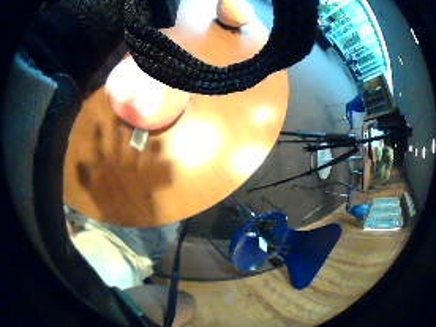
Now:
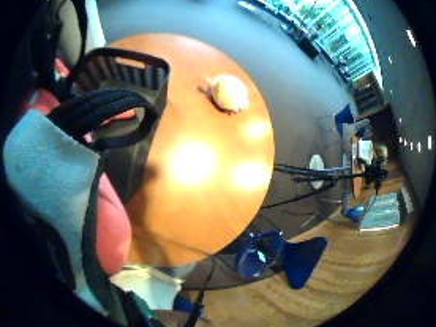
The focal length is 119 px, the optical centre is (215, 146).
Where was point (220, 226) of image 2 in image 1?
[213, 164]
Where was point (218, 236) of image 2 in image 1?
[209, 181]
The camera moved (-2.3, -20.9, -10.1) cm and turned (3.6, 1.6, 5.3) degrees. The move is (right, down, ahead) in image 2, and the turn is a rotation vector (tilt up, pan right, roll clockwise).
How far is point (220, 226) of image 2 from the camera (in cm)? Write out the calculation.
Match in image 1: (213, 164)
Lens distortion: too large to triangulate
Depth by eye ≈ 34.1 cm
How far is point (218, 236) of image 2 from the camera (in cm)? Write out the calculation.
Match in image 1: (209, 181)
Lens distortion: too large to triangulate
Depth by eye ≈ 33.2 cm
